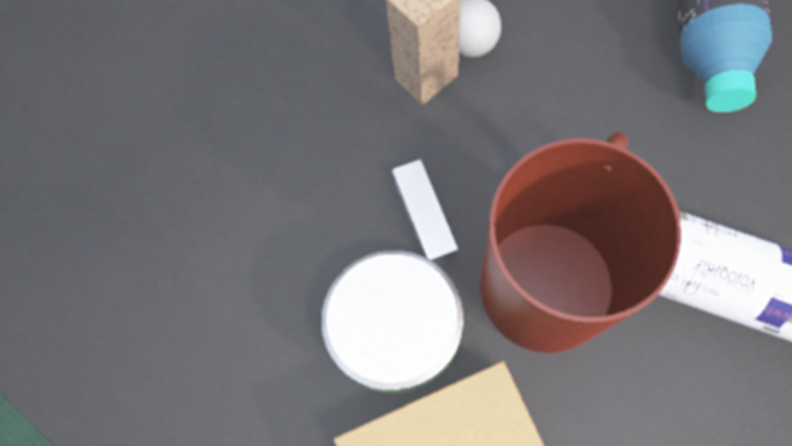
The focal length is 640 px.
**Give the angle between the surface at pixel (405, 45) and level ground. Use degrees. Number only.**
90

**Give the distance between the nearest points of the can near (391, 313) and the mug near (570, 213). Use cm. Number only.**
1.6

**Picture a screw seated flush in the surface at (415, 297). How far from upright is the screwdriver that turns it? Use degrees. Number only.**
0

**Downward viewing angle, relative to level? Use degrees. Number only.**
70

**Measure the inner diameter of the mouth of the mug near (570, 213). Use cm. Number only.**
8.9

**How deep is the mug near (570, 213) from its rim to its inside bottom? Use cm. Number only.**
11.7

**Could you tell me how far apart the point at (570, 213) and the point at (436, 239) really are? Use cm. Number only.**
8.7

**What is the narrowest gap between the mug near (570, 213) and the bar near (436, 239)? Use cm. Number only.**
1.8

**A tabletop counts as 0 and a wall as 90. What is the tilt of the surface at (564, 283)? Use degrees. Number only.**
0

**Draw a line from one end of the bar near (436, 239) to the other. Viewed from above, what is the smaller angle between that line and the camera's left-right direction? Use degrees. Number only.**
70

